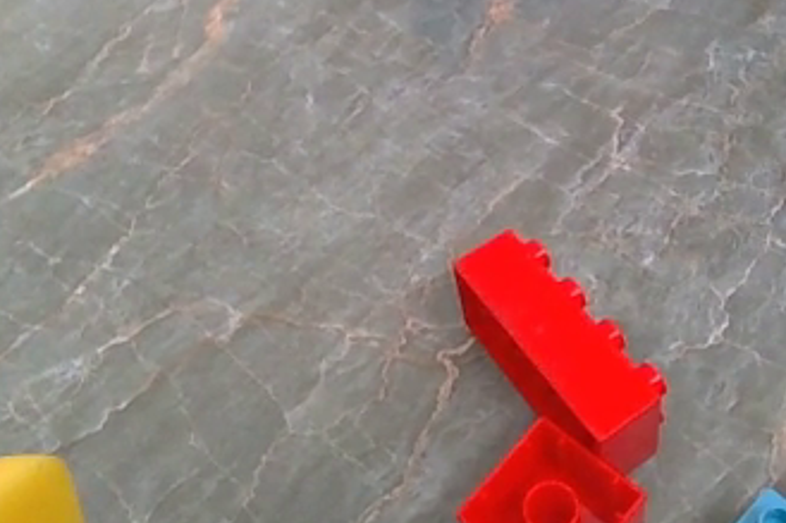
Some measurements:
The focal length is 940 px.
Operator: In this image, which way should the gripper move vertically to get farther from the square red brick at (550, 514)? Answer up or down.
Robot: up
Operator: From the gripper's fingertips, is the long red brick at (560, 345) at most 30 cm away in a straight line? Write 1 for yes and 0 for no.
Robot: 1
Operator: camera fixed. does the square red brick at (550, 514) move left or right to get centred horizontally?
Robot: left
